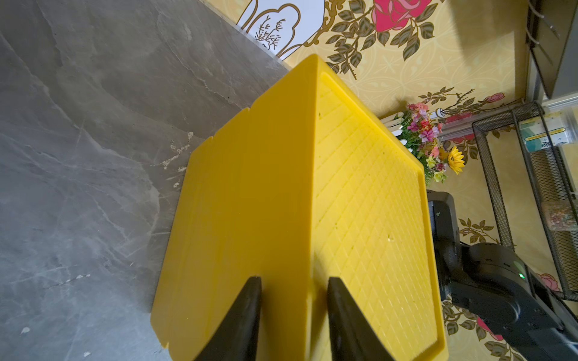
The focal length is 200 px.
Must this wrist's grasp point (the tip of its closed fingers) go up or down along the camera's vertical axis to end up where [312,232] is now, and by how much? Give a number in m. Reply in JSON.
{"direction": "up", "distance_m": 0.027}

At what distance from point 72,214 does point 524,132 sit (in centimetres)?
88.2

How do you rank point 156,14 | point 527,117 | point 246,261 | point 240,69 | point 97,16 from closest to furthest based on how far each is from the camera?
point 246,261 → point 97,16 → point 156,14 → point 240,69 → point 527,117

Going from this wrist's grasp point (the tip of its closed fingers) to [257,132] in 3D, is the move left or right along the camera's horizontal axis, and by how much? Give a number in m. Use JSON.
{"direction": "left", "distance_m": 0.023}

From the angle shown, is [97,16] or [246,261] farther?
[97,16]

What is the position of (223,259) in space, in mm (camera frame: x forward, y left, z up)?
(131, 43, -51)

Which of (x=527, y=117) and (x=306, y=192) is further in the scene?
(x=527, y=117)

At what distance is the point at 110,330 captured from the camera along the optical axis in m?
0.195

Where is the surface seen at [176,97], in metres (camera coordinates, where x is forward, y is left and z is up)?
(0.274, 0.155, 0.100)

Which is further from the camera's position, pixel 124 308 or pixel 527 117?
pixel 527 117

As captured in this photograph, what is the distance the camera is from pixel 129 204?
221mm

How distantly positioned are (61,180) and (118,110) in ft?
0.282

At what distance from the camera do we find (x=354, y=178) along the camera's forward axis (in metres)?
0.131

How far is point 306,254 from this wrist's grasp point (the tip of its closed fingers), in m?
0.024

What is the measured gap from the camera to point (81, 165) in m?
0.201

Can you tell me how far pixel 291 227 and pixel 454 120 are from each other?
0.810m

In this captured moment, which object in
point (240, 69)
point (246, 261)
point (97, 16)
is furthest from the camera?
point (240, 69)

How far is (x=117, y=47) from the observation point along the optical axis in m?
0.238

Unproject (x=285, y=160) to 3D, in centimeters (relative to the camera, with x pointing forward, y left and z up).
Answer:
(11.0, 0.3, 0.8)

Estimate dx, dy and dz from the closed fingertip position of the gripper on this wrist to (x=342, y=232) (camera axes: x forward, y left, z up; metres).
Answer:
(0.015, -0.028, 0.021)

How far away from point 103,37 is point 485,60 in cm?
68.5

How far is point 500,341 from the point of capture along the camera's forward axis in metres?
0.560

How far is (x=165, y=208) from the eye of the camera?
0.799 feet

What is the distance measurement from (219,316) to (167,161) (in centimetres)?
20.1

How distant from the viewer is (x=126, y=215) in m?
0.218

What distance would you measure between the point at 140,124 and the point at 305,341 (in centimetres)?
27.4

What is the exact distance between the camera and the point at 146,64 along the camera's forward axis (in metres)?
0.257
